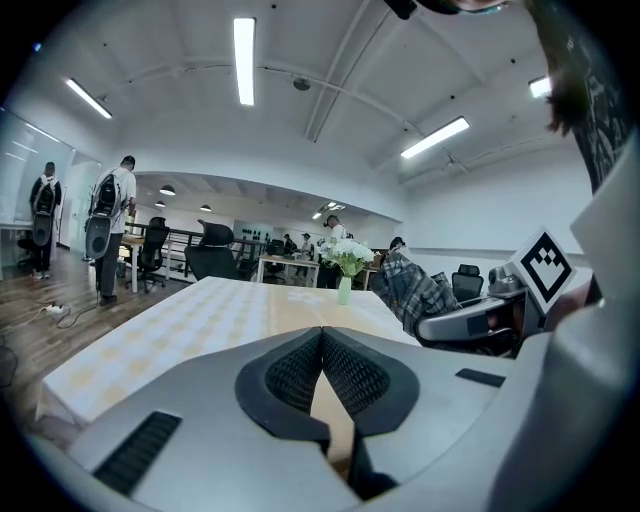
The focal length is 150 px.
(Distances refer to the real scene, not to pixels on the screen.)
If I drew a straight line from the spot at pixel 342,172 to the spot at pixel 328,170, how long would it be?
about 0.36 metres
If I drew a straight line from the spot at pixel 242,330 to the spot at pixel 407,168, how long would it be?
about 4.59 metres
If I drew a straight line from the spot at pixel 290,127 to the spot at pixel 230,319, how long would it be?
about 3.95 metres
